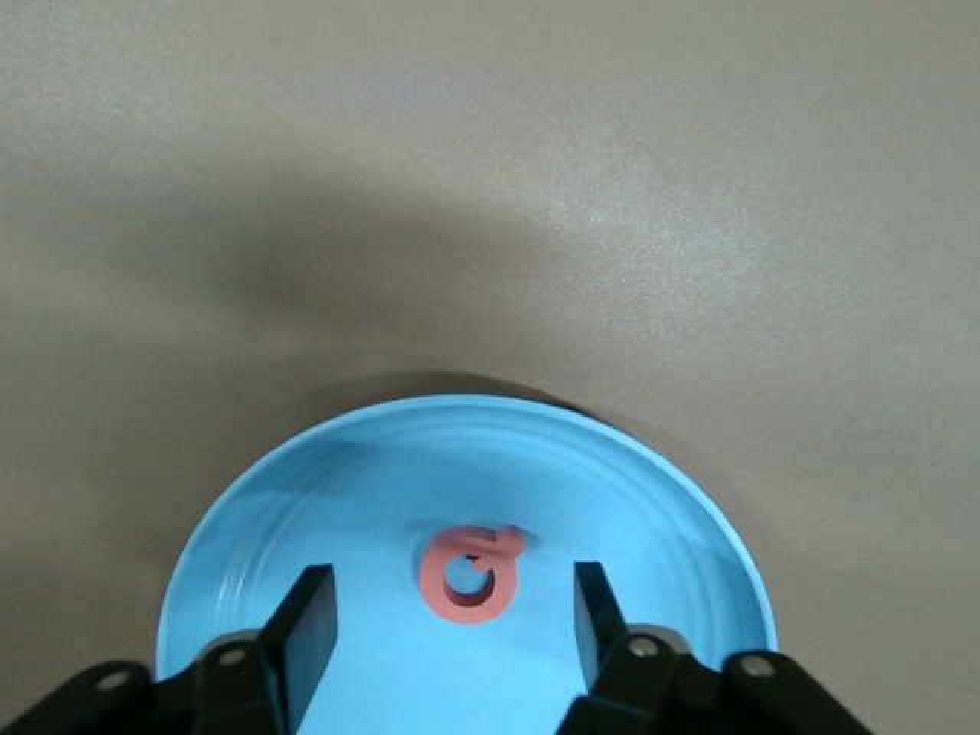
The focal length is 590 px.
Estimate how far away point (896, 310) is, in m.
0.187
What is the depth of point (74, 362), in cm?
19.0
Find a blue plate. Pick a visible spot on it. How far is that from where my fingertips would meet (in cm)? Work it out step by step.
Where the fingertips would meet: at (454, 585), depth ≈ 16.4 cm
Blue plate: at (356, 493), depth ≈ 19.1 cm
Ahead = object depth - fingertip depth = 19.1 - 16.4 = 2.7 cm
Right of the fingertips ≈ -3.3 cm
Down from the fingertips ≈ -2.0 cm
Distance = √(ahead² + right² + down²) = √(2.7² + (-3.3)² + (-2.0)²) = 4.7 cm
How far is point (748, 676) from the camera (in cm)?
10.1
